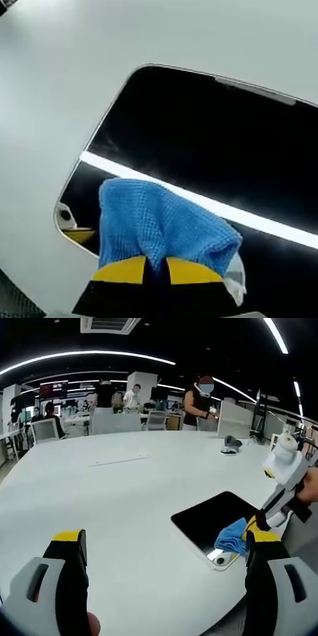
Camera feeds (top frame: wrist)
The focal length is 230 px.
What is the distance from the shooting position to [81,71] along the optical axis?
227 mm

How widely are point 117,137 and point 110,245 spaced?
8.4cm

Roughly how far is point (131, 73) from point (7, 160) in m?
0.153

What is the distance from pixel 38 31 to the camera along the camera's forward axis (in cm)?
31.4

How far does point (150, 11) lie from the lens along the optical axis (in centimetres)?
25.5

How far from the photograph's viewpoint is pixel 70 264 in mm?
143

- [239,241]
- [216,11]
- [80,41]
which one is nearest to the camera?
[239,241]

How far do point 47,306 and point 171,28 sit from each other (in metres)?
0.292

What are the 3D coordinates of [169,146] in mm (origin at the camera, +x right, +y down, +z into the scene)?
(7, -9, 162)

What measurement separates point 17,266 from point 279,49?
1.020ft

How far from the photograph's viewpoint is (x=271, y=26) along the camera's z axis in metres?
0.203

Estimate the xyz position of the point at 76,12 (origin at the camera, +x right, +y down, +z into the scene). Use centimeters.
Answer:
(-13.2, -24.4, 30.6)

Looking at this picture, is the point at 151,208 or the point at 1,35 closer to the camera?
the point at 151,208

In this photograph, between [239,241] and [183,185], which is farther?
[183,185]

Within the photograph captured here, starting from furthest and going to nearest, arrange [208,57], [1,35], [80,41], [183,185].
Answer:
[1,35], [80,41], [208,57], [183,185]

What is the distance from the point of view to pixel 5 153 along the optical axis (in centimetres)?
20.3

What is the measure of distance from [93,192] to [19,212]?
7.8 cm

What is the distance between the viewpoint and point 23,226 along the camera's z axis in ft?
0.534

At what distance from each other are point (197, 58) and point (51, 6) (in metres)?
0.381

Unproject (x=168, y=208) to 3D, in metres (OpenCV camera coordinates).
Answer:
(0.005, 0.027, 0.123)

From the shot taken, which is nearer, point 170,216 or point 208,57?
point 170,216

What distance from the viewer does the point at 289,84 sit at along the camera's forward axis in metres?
0.168

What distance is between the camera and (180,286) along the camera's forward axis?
7.9 cm
